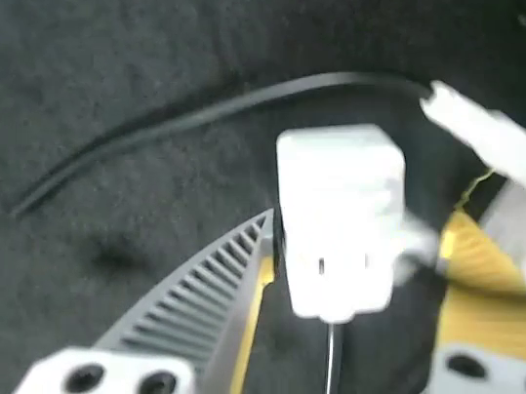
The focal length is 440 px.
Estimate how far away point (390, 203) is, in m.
0.10
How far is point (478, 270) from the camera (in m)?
0.10
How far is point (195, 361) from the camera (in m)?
0.08
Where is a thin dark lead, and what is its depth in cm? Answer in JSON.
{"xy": [332, 355], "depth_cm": 15.2}
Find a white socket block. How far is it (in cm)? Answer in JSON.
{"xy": [341, 209], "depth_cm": 10.3}
